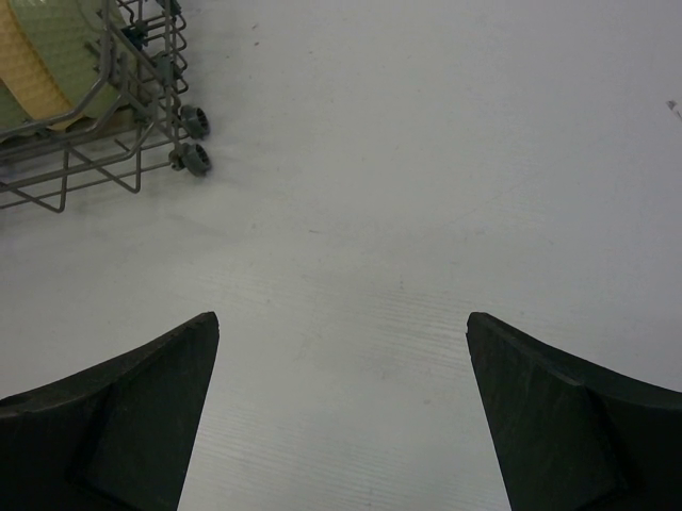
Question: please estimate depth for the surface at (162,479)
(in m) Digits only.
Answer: 0.10

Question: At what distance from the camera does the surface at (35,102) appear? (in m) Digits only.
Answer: 0.38

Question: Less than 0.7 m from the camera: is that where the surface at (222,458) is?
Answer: Yes

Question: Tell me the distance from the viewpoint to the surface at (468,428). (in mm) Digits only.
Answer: 318

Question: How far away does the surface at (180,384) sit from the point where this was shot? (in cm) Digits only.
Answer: 12

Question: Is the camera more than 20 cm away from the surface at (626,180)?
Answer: Yes

